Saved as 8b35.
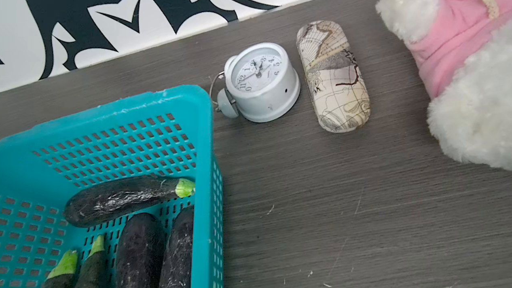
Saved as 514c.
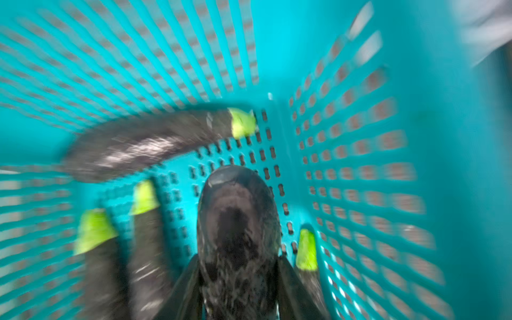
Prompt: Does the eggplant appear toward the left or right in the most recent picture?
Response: Left

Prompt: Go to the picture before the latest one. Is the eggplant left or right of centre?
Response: Left

